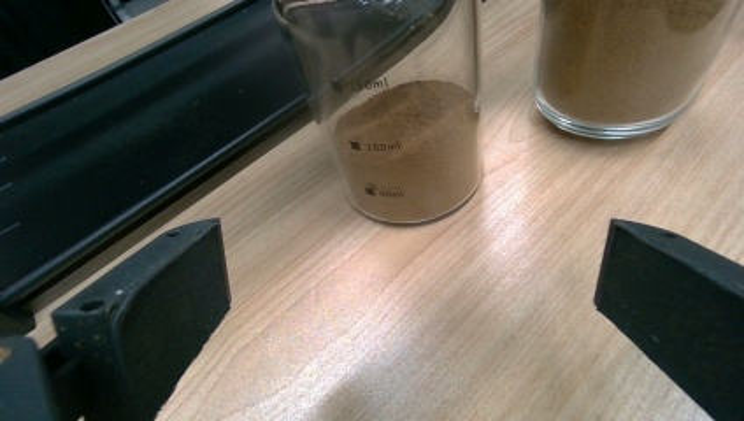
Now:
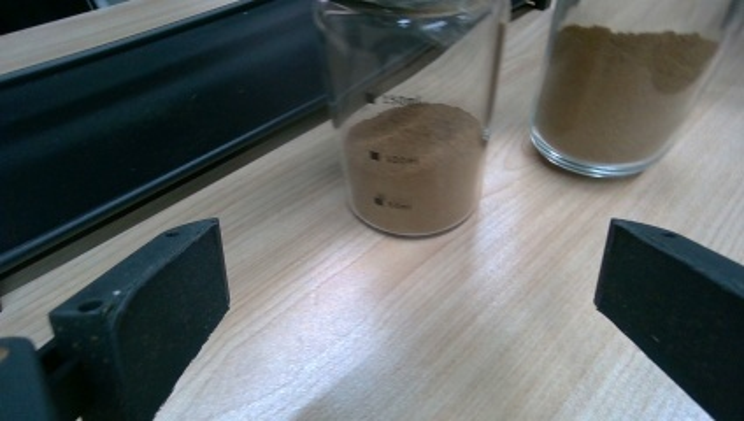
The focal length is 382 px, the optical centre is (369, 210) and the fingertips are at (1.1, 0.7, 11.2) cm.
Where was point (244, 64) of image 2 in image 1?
[243, 63]
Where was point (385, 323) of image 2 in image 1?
[385, 317]
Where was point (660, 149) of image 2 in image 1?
[685, 99]
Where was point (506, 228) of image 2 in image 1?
[512, 206]
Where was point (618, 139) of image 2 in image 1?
[631, 95]
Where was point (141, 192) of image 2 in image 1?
[149, 202]
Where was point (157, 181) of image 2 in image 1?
[163, 190]
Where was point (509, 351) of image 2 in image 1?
[515, 338]
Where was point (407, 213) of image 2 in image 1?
[401, 200]
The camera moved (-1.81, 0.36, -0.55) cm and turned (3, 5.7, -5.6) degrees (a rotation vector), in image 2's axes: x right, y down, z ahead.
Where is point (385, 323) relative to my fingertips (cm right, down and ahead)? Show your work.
Match in image 1: (385, 317)
Lens distortion: small
With the camera's turn undone = (385, 317) rotated by (-3, -5.7, 5.6) degrees = (335, 338)
Parallax in x = 335 − 385 = -50 px
Pixels from centre = 335 − 369 = -34 px
Depth = (focal length × move right − pixels from centre × move ahead) / parallax = (382 × (-1.81) − (-34) × (-0.55)) / (-50) = (-691.42 − 18.7) / (-50) = -710.12 / (-50) = 14.2 cm
Right of the camera = (x − centre x) × depth / focal length = (385 − 369) × 14.2 / 382 = 0.6 cm
Down from the camera = (y − centre y) × depth / focal length = (323 − 210) × 14.2 / 382 = 4.2 cm
From the fingertips = (right, down, depth) − fingertips = (0.6, 4.2, 14.2) − (1.1, 0.7, 11.2) = (-0.5, 3.5, 3.0) cm
Would the fingertips close on that exact spot? no
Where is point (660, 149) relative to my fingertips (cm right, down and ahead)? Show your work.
Match in image 1: (685, 99)
Lens distortion: small
With the camera's turn undone = (685, 99) rotated by (-3, -5.7, 5.6) degrees = (630, 154)
Parallax in x = 630 − 660 = -30 px
Pixels from centre = 630 − 369 = 261 px
Depth = (focal length × move right − pixels from centre × move ahead) / parallax = (382 × (-1.81) − 261 × (-0.55)) / (-30) = (-691.42 − (-143.55)) / (-30) = -547.87 / (-30) = 18.3 cm
Right of the camera = (x − centre x) × depth / focal length = (660 − 369) × 18.3 / 382 = 13.9 cm
Down from the camera = (y − centre y) × depth / focal length = (149 − 210) × 18.3 / 382 = -2.9 cm
From the fingertips = (right, down, depth) − fingertips = (13.9, -2.9, 18.3) − (1.1, 0.7, 11.2) = (12.8, -3.6, 7.1) cm
Would the fingertips close on that exact spot? no
